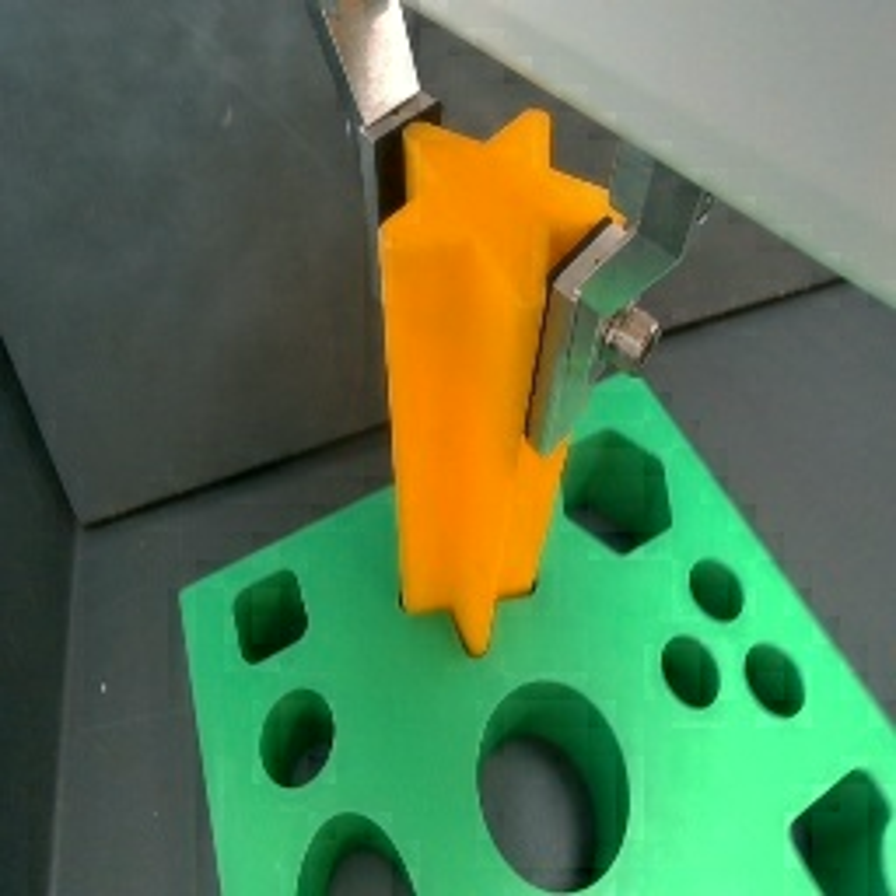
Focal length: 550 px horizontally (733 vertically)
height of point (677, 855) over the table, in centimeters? 4.8
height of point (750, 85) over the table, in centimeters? 21.6
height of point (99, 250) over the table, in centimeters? 8.2
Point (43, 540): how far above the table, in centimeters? 2.0
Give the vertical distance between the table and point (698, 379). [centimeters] 0.0
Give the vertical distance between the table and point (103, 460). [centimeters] 2.3
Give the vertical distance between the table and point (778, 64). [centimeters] 21.8
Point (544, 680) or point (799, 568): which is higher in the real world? point (544, 680)
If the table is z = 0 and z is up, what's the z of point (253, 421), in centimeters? 2.0
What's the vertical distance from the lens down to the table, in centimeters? 24.5
